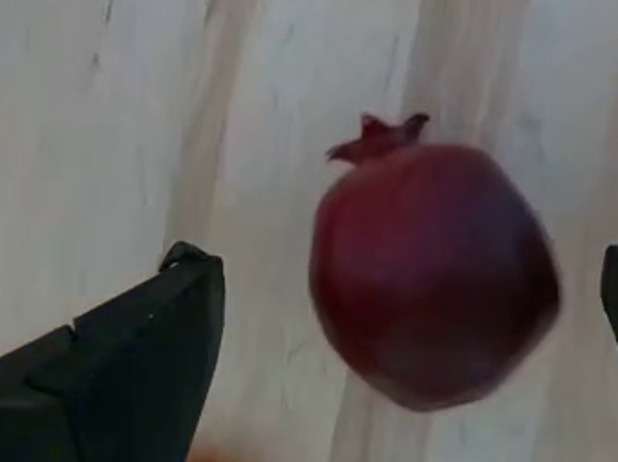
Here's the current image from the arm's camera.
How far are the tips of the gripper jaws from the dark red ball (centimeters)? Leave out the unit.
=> 2.1
